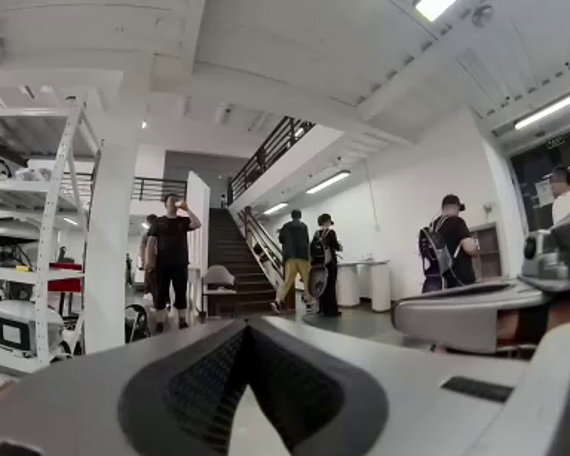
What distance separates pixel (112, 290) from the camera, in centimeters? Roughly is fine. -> around 104 cm
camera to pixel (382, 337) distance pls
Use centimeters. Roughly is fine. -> around 201 cm
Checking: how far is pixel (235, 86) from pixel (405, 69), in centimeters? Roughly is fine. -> around 155 cm
